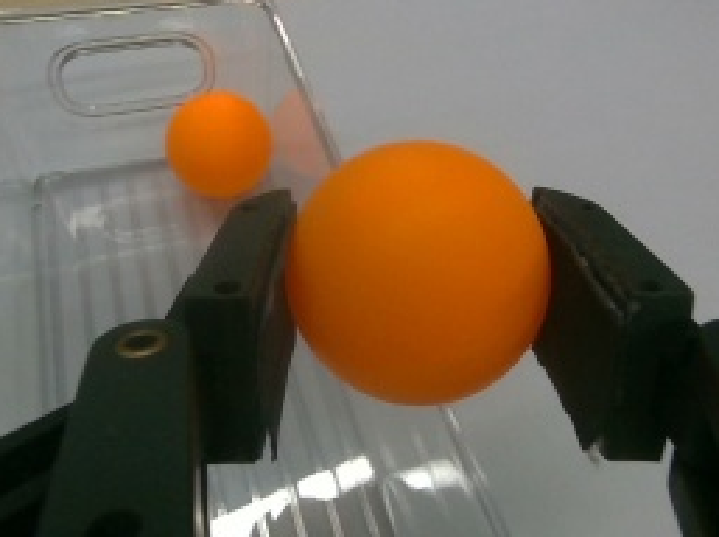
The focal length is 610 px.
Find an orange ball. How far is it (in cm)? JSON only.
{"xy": [421, 253], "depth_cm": 7.0}
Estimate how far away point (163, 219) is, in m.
0.235
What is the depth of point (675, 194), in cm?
27.8
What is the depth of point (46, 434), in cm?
6.2
